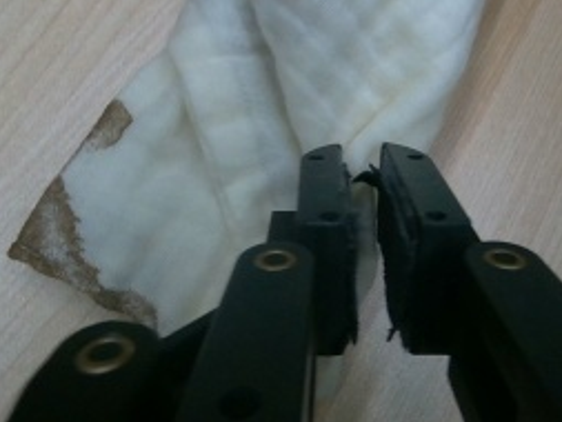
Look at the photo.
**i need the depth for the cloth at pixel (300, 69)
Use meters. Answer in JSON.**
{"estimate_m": 0.109}

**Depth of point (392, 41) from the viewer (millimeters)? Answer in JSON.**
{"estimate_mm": 112}

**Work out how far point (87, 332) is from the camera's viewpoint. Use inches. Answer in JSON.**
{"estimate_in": 2.6}

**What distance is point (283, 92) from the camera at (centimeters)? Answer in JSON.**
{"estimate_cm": 10.9}

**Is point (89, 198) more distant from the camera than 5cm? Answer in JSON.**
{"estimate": true}

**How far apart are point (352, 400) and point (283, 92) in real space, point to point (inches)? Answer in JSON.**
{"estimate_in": 2.8}

